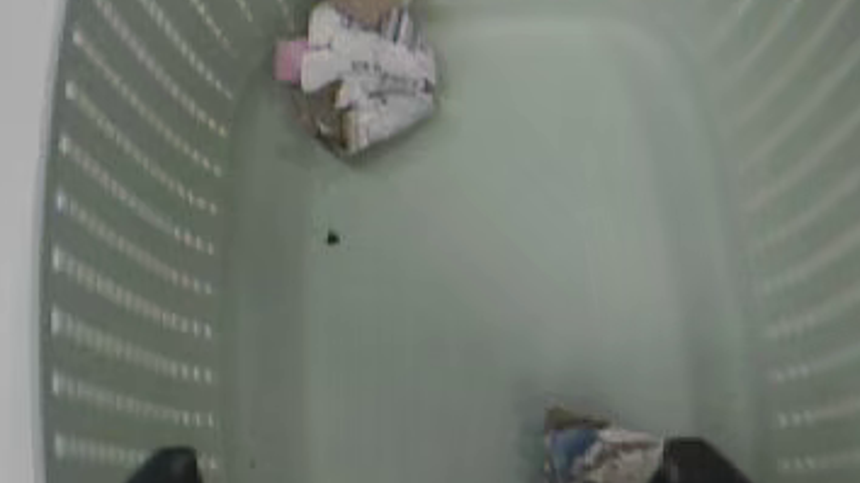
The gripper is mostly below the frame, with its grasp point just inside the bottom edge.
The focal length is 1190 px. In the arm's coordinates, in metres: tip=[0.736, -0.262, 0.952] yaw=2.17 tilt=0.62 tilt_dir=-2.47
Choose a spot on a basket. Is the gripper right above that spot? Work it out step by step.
Basket: at (662, 219)
Going straight down, the gripper lands at: (443, 467)
Error right in the picture ≈ 0.056 m
Error up in the picture ≈ 0.060 m
Picture right, in the arm's axes = (cos(yaw), sin(yaw)) = (cos(2.17), sin(2.17)) = (-0.564, 0.826)
Picture up, in the arm's axes = (-sin(yaw), cos(yaw)) = (-0.826, -0.564)
Move = error right * picture right + error up * picture up = 0.056 * (-0.564, 0.826) + 0.060 * (-0.826, -0.564) = (-0.081, 0.012) m
Target = tip + move = (0.736, -0.262) + (-0.081, 0.012) = (0.655, -0.250) m
Distance to move = sqrt((-0.081)^2 + 0.012^2) = 0.082 m
Lined up (within 0.02 m)? 0.082 >= 0.02, so no
